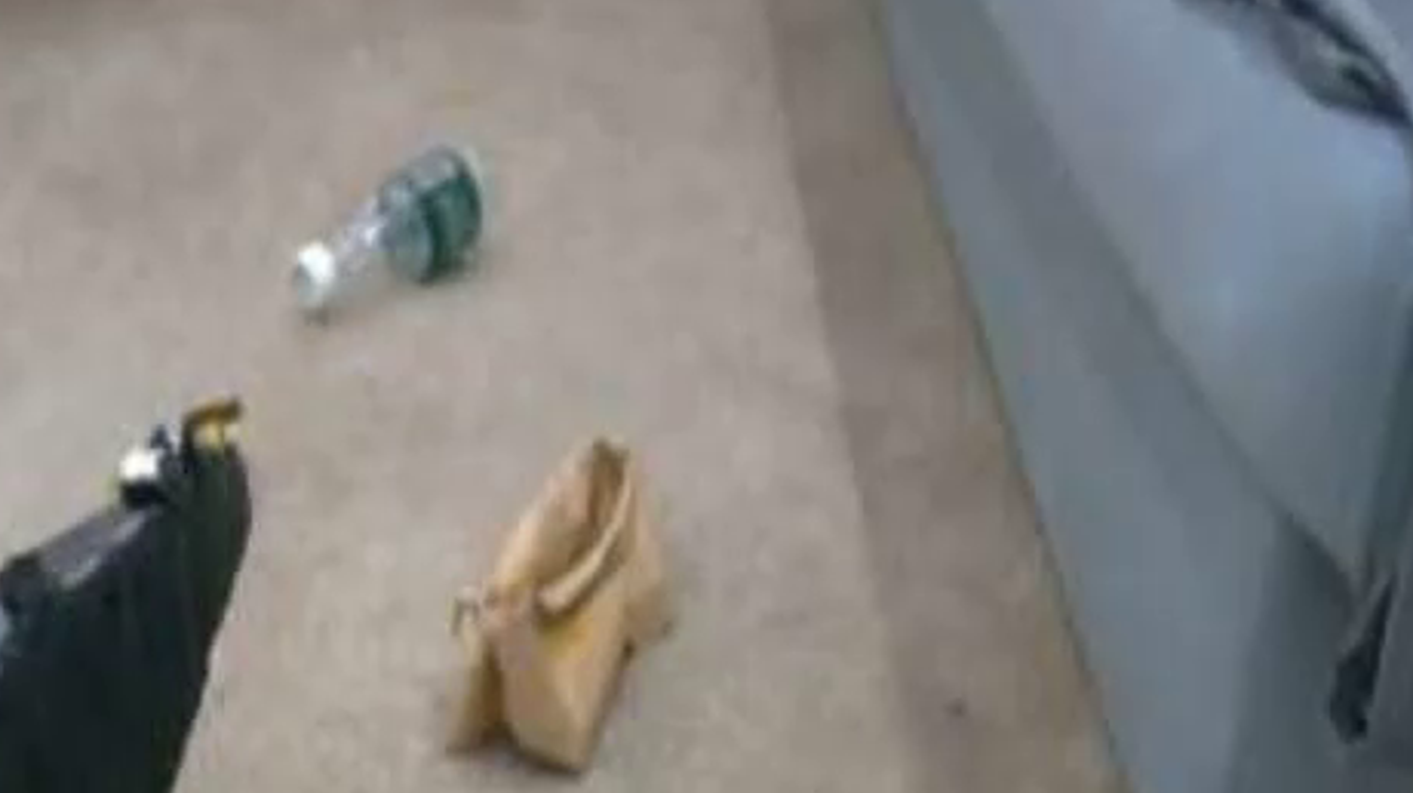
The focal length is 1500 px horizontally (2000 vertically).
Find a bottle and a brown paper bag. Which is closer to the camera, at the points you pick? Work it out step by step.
Bottle: pixel (419, 225), depth ≈ 110.5 cm
Brown paper bag: pixel (572, 600), depth ≈ 76.6 cm
Compare the depths: 76.6 < 110.5
Closer: brown paper bag
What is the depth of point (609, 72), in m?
1.517
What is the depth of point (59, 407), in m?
0.952
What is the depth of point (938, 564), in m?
0.898
